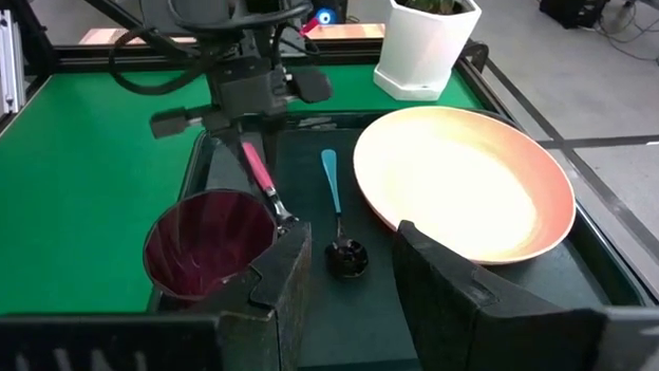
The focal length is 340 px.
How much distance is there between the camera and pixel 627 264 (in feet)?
1.117

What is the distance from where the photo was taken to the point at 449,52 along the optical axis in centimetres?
50.0

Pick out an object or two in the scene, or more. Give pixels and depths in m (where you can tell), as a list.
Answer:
- fork [263,184]
- spoon [347,258]: 0.340 m

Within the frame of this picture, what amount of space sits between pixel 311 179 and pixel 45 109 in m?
0.428

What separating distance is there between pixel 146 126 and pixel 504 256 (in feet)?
1.599

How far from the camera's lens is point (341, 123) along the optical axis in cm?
49.7

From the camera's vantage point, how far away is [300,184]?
422 millimetres

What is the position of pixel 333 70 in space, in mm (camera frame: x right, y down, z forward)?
(6, -206, 616)

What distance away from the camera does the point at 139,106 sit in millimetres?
523

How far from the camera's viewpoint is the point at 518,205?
0.402 meters

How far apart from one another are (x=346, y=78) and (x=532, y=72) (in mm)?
2329

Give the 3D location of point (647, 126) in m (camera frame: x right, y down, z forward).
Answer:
(1.833, -0.340, 1.980)

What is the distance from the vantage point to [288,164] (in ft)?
1.459

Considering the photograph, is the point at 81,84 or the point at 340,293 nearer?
the point at 340,293

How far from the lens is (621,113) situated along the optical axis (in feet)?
6.758

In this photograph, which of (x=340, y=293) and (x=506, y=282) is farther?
(x=340, y=293)

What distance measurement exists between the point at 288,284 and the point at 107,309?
32.3 cm

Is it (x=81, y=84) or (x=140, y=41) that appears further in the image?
(x=140, y=41)
